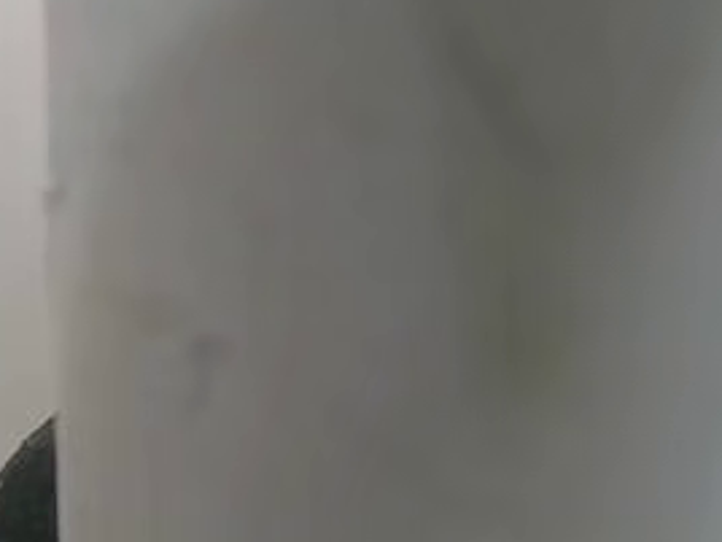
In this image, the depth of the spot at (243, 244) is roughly 5.0 centimeters.
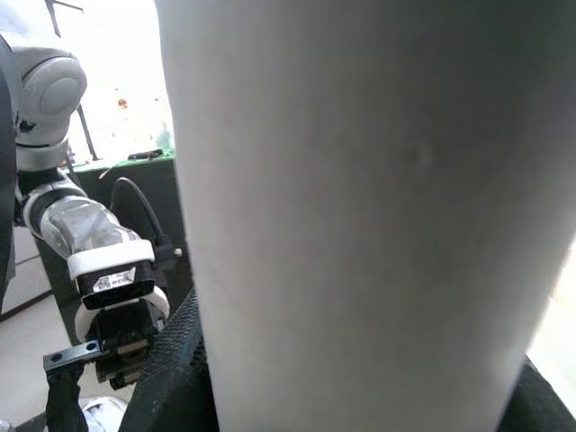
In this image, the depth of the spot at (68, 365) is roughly 23.6 centimeters.
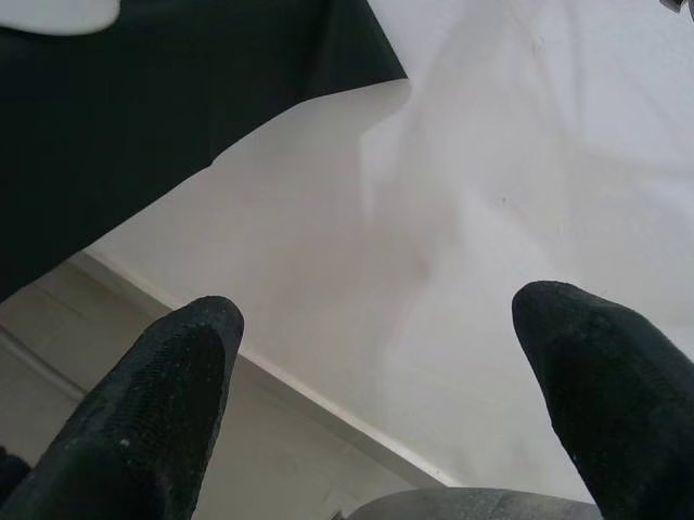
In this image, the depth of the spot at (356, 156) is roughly 48.6 centimeters.
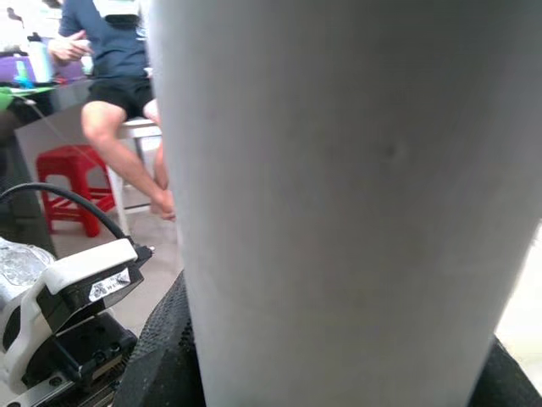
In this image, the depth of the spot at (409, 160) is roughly 4.2 centimeters.
